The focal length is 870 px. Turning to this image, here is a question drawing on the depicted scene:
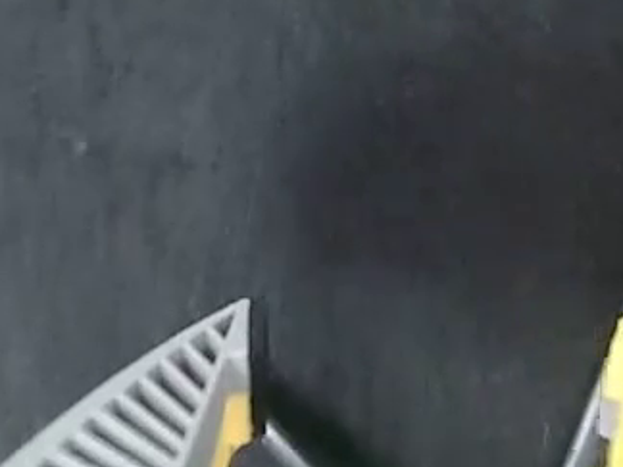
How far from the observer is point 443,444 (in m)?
0.14

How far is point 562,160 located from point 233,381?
57mm

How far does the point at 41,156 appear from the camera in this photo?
0.13 meters

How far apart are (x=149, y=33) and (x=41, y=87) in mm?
18

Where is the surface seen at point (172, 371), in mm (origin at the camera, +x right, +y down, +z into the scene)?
(-17, 17, 110)

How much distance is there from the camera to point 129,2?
0.402 ft

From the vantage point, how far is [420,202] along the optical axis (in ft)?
0.43

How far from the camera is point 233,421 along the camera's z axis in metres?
0.11

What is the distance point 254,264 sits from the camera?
0.14 meters

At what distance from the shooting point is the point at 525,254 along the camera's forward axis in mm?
133

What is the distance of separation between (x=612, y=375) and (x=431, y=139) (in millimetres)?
41

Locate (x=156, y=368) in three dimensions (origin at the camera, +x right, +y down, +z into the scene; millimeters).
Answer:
(-20, 17, 111)

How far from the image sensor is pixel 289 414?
143 mm

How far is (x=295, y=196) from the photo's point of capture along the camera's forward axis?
0.13 m

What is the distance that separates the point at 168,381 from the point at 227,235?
0.03m

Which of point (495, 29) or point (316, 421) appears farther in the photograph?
point (316, 421)

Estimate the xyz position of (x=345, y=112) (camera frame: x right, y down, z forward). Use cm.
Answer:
(0.5, -1.8, 12.7)

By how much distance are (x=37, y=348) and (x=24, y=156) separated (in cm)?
3.1

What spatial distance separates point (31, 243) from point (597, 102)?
0.09m
